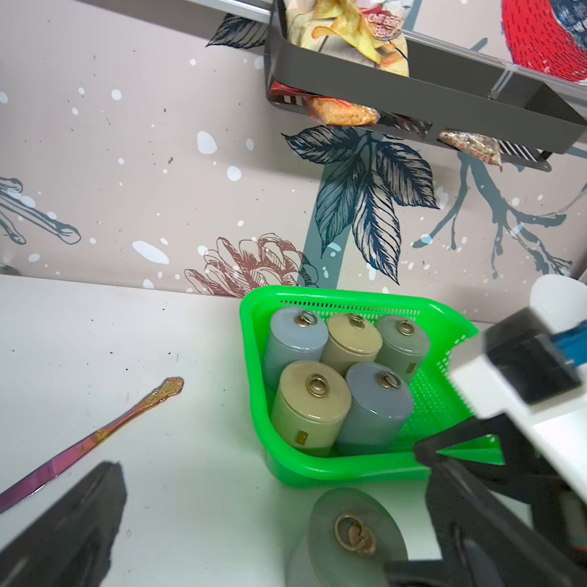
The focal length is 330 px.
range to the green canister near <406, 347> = 45.5 cm
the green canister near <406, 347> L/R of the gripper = right
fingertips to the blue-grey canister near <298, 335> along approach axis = 28.6 cm
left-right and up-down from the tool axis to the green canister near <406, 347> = 17.8 cm right, then 18.7 cm down
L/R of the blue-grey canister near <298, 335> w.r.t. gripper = right
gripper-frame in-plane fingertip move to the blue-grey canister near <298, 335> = 2.7 cm right, then 15.2 cm down
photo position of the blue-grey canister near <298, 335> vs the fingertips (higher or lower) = higher
